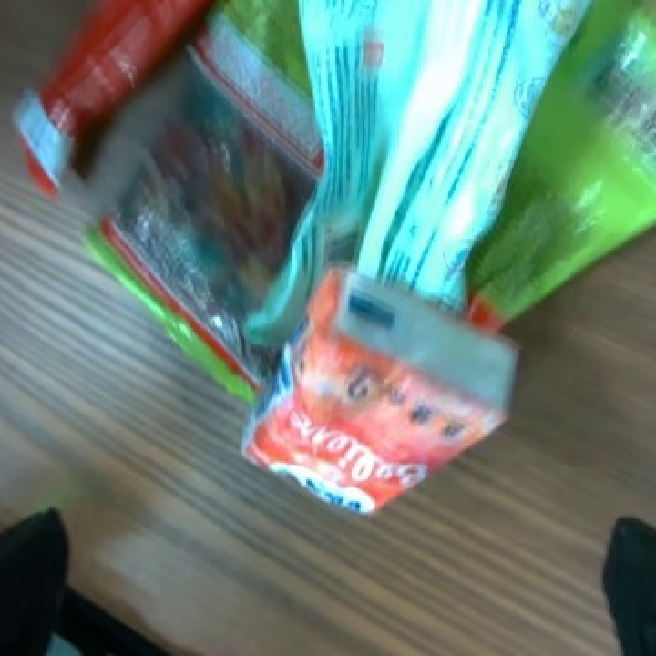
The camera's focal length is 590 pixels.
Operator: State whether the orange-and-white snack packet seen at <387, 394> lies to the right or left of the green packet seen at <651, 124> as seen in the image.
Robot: Left
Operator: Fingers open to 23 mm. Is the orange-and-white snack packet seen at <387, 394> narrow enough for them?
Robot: No
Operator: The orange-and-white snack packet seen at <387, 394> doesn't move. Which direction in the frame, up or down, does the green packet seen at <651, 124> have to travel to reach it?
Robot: Down
